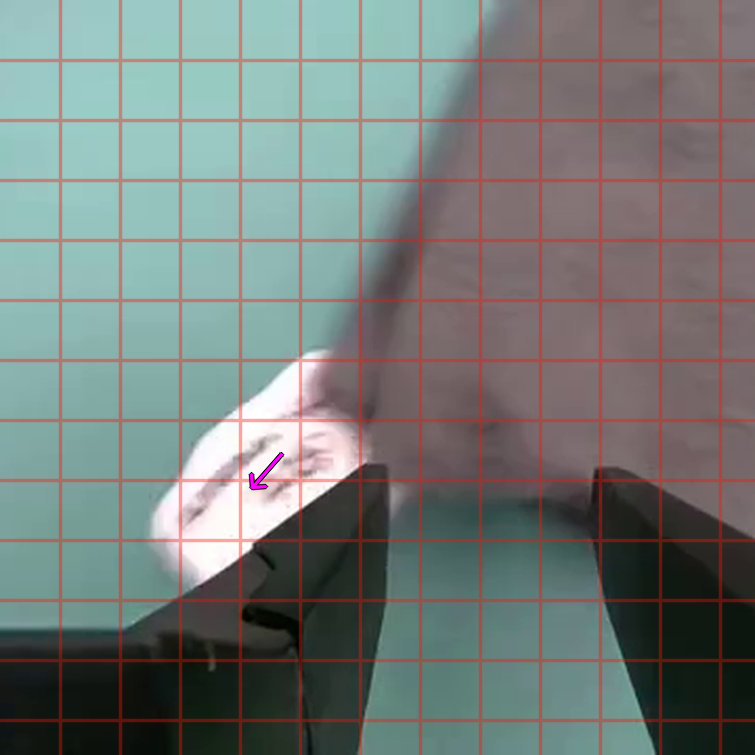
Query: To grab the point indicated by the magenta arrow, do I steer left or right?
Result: left
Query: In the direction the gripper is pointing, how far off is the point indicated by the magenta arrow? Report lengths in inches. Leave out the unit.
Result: 1.1
